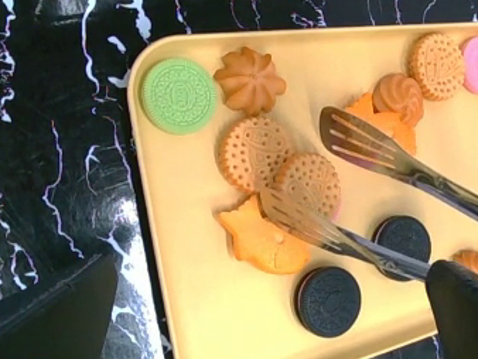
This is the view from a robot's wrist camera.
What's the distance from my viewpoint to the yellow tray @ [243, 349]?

roughly 34.2 cm

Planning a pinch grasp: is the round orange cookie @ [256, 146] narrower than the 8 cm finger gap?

yes

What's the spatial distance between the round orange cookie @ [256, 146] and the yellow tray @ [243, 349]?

roughly 12.6 cm

